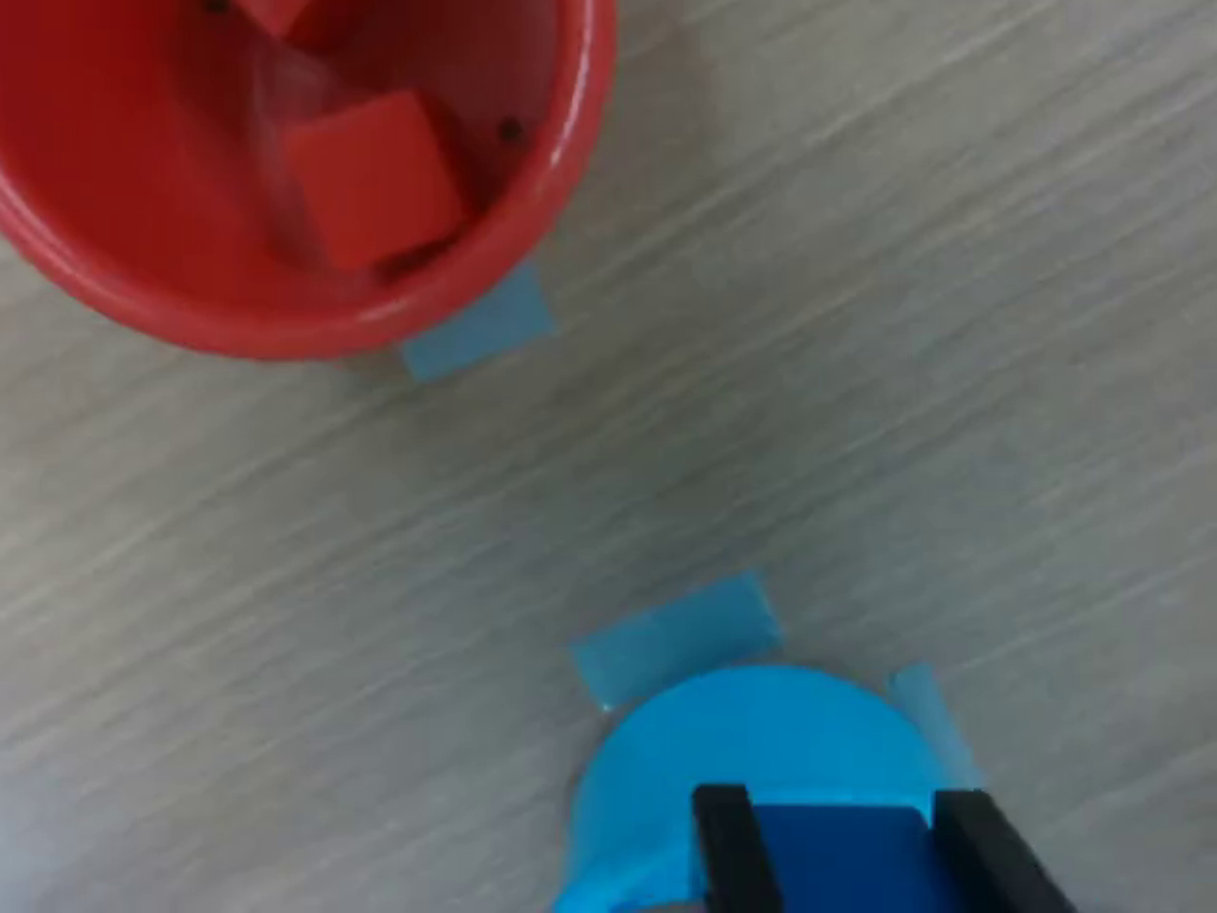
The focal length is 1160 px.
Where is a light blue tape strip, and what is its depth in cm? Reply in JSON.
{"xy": [719, 626], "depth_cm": 25.2}
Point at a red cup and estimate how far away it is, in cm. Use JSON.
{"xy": [149, 194], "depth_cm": 19.9}
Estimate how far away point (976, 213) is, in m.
0.233
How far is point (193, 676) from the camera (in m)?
0.256
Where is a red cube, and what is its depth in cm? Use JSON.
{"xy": [373, 170], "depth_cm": 20.0}
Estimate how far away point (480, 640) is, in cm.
25.3
